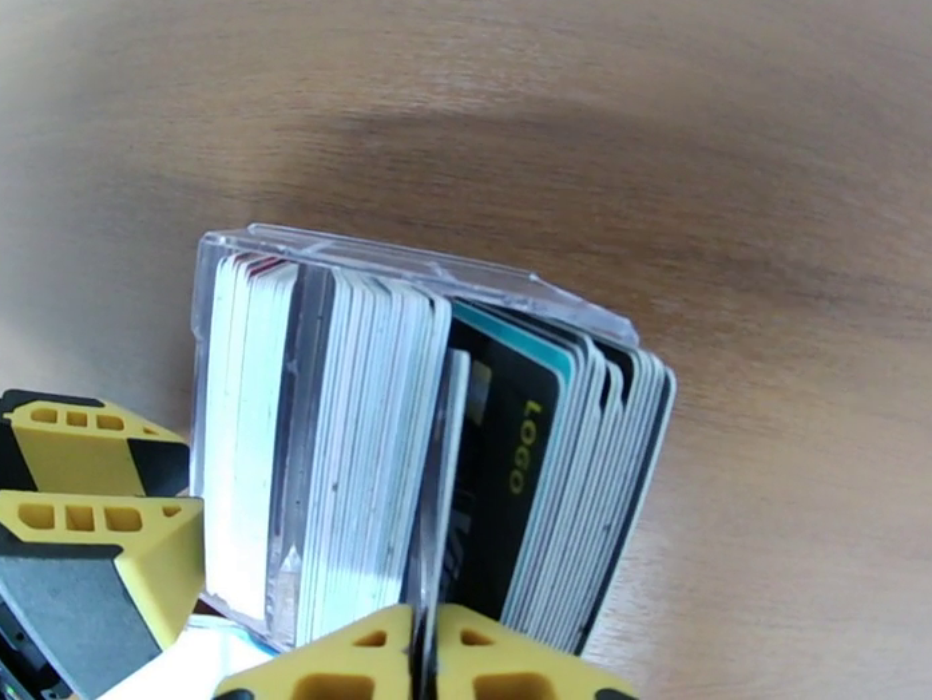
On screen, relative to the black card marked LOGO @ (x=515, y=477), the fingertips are lower.
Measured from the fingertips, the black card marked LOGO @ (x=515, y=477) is 1.1 inches away.
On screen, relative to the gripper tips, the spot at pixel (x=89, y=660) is lower.
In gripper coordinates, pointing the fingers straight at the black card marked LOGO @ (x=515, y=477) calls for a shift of 0.4 inches right and 1.0 inches up.
